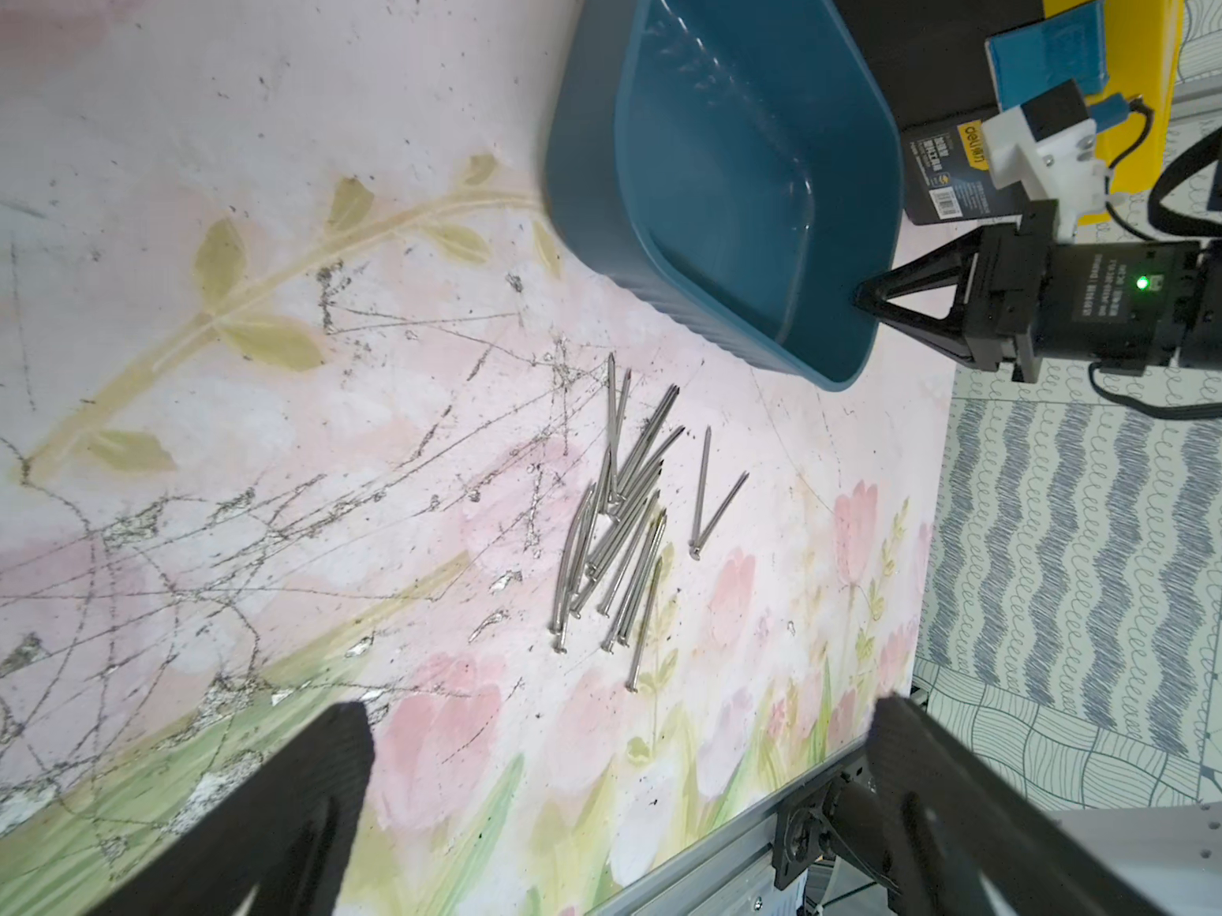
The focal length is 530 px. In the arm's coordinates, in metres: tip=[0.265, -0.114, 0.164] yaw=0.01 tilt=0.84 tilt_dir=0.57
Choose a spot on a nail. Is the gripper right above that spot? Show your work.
Nail: pixel (658, 558)
Spot straight below the gripper: (353, 555)
Error right in the image ≈ 0.174 m
Error up in the image ≈ -0.036 m
Image right, in the arm's axes = (cos(yaw), sin(yaw)) = (cos(0.01), sin(0.01)) = (1.000, 0.010)
Image up, in the arm's axes = (-sin(yaw), cos(yaw)) = (-0.010, 1.000)
Move = error right × image right + error up × image up = 0.174 × (1.000, 0.010) + (-0.036) × (-0.010, 1.000) = (0.174, -0.034) m
Goal = tip + move = (0.265, -0.114) + (0.174, -0.034) = (0.439, -0.148) m
Distance to move = √(0.174² + (-0.034)²) = 0.177 m
Lined up (within 0.02 m)? 0.177 ≥ 0.02, so no
